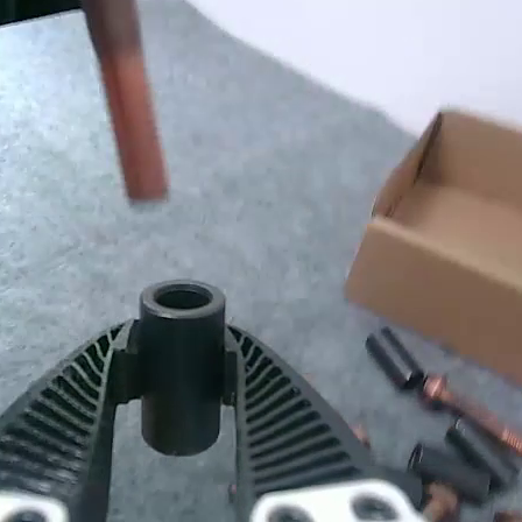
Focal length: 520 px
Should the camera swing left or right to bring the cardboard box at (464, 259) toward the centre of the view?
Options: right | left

right

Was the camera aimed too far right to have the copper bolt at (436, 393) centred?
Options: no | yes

no

